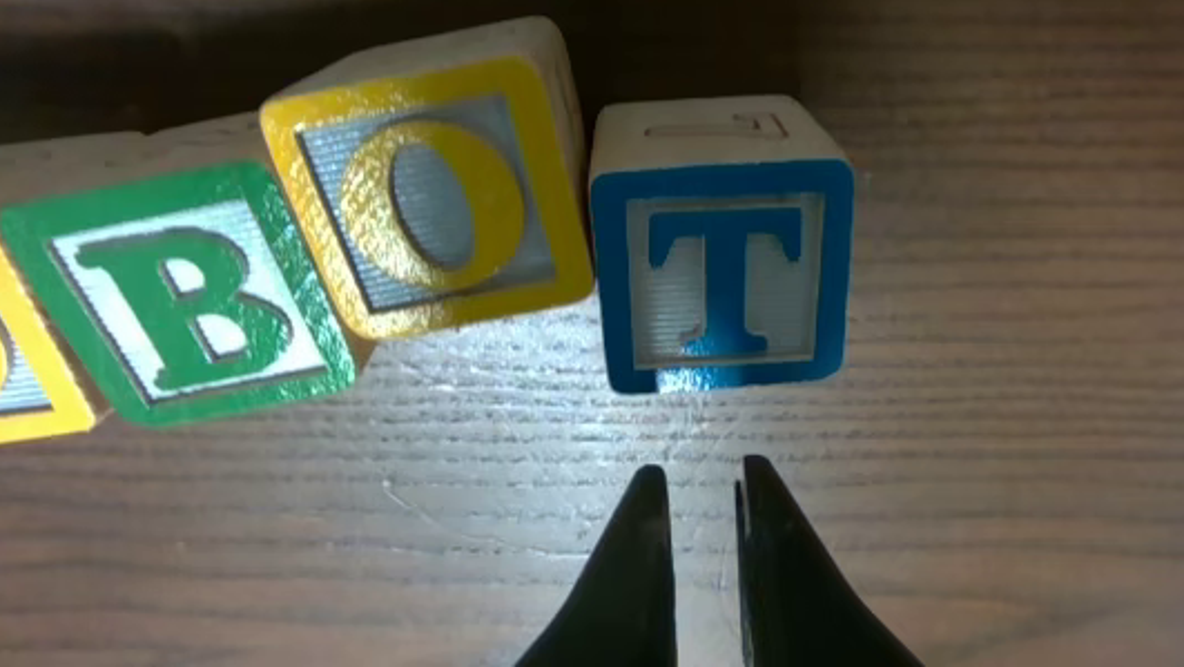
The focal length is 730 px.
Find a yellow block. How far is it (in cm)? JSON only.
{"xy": [377, 101], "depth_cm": 7.4}
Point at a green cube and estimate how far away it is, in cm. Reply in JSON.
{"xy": [166, 264], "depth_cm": 8.0}
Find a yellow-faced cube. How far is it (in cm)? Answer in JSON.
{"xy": [422, 139], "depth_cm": 7.6}
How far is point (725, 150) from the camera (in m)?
0.09
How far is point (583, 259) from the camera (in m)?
0.08
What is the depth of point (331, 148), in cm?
7.6
